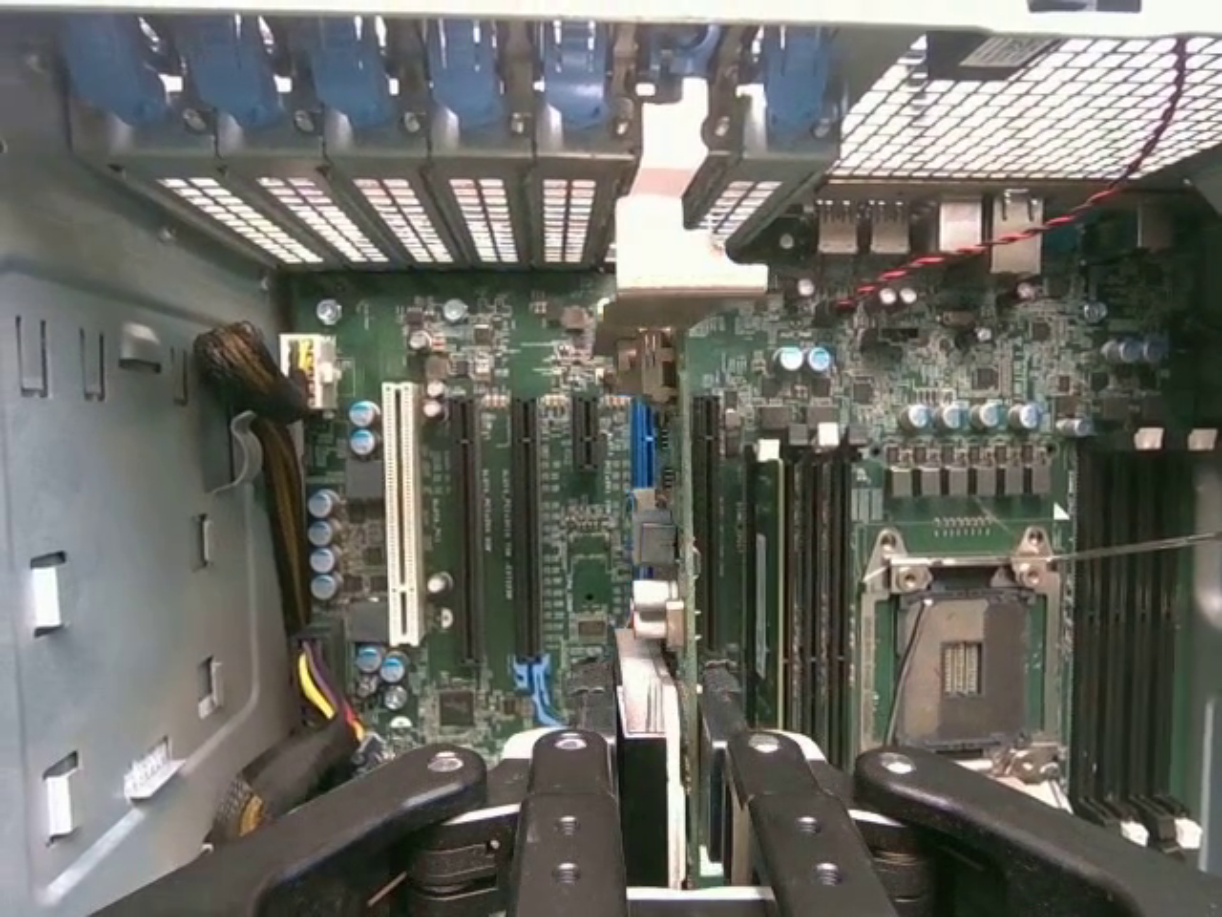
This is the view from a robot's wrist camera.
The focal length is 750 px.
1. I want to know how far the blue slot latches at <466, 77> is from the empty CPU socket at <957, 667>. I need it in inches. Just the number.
9.9
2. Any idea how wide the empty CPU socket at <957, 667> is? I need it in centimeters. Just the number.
4.9
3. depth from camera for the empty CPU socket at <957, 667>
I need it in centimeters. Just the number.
27.2
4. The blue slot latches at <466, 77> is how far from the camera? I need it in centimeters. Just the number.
13.3
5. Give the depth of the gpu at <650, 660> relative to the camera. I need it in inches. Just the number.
5.9
